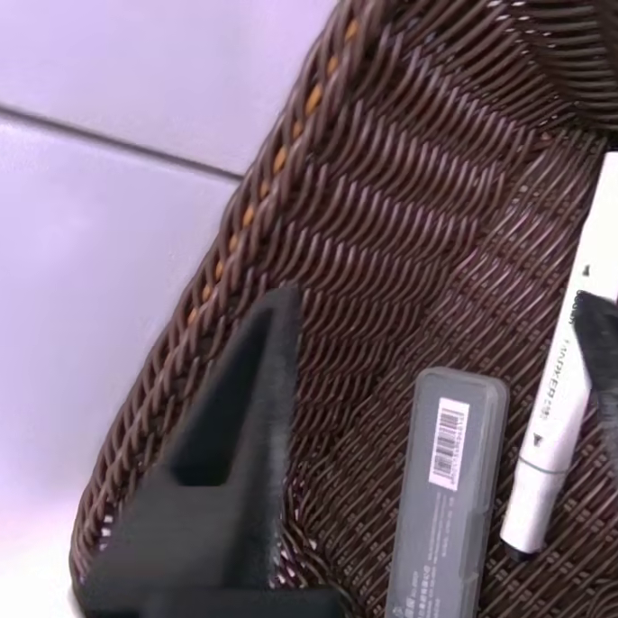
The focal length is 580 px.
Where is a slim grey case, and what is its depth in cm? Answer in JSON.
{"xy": [461, 399], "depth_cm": 21.9}
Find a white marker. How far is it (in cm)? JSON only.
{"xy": [609, 228], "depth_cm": 19.7}
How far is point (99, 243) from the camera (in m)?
0.171
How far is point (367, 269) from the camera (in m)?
0.223
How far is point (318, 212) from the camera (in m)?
0.194
